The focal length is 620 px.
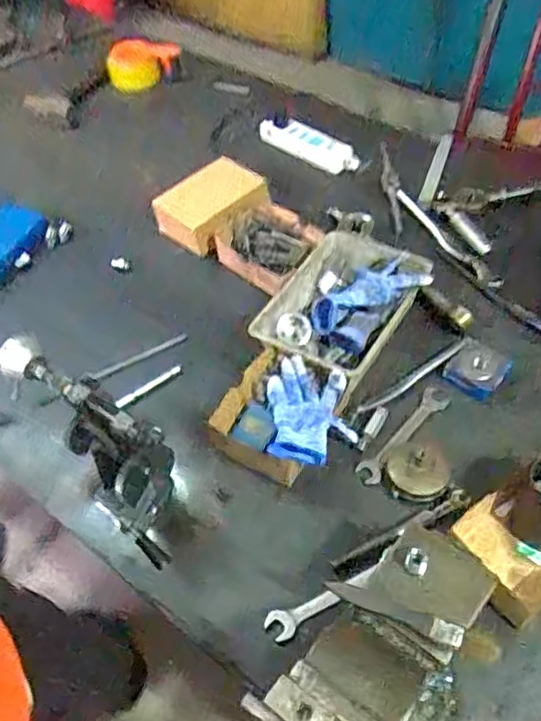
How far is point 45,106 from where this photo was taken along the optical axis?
54.83 inches

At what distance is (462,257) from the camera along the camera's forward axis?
1.030 meters

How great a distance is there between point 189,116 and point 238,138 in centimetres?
14.8

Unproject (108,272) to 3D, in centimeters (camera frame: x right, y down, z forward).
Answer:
(-27.3, -14.7, 109.2)

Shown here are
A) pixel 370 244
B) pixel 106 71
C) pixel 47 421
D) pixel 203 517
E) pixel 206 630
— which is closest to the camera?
pixel 206 630

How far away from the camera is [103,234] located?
3.750 ft

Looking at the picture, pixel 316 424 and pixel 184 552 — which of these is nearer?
pixel 184 552

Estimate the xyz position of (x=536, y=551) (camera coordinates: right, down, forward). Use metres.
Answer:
(0.298, 0.213, 0.663)

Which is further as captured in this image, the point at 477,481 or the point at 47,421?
the point at 47,421

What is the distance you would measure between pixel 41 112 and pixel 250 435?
98.4cm

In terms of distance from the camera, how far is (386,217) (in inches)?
43.98

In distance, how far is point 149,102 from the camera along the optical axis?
150.5 cm

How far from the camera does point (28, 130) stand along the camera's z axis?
1.355 metres

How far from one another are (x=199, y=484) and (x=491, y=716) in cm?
41.0

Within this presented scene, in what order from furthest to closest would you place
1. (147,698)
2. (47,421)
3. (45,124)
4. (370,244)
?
(45,124)
(147,698)
(370,244)
(47,421)

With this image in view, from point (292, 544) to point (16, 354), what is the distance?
376mm

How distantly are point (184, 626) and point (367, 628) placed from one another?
233mm

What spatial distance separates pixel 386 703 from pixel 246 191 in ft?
2.709

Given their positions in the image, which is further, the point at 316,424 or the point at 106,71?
the point at 106,71

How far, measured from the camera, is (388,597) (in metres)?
0.544

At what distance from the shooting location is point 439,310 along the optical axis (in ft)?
2.969

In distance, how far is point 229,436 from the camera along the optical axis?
0.761 meters

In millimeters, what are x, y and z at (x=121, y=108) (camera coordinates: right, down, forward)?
(-337, -573, 1506)
